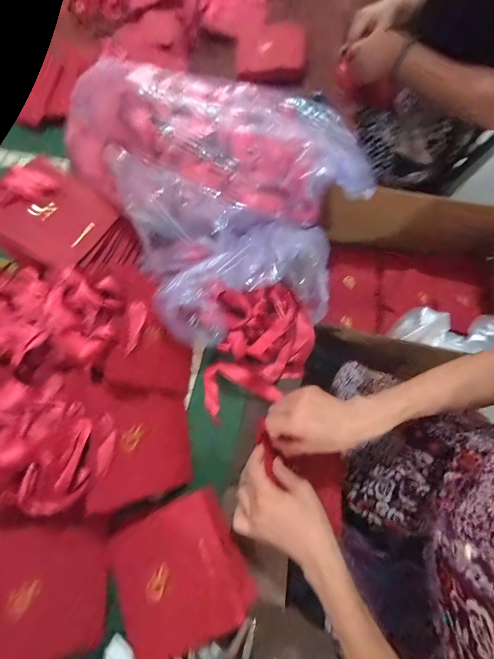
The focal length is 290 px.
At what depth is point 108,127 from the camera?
38.5 cm

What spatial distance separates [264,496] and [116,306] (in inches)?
11.26

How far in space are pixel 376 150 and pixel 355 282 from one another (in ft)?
1.10

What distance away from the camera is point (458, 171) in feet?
2.67

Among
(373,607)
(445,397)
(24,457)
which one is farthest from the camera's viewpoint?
(373,607)

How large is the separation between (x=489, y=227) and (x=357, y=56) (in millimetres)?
513

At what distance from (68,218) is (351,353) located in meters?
0.57

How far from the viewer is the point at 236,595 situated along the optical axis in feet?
1.08

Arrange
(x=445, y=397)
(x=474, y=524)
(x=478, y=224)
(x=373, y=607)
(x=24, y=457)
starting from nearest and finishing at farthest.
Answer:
(x=474, y=524) → (x=24, y=457) → (x=445, y=397) → (x=373, y=607) → (x=478, y=224)

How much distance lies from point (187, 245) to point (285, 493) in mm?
345

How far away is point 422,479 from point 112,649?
43.0 cm

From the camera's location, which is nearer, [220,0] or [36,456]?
[36,456]

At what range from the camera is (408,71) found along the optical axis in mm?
670

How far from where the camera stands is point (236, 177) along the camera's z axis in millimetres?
397

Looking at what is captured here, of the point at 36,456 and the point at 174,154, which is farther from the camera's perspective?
the point at 174,154

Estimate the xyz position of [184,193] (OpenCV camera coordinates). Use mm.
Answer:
(-87, -188, 398)

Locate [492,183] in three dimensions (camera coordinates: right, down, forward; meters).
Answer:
(1.158, -0.689, 1.357)

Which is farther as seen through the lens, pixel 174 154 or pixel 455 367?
pixel 174 154

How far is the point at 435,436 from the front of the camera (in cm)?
41.7

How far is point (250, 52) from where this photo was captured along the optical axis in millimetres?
804

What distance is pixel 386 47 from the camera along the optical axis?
63.9cm

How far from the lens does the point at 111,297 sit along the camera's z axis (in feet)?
1.18

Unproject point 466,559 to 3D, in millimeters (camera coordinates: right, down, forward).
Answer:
(194, 203, 254)
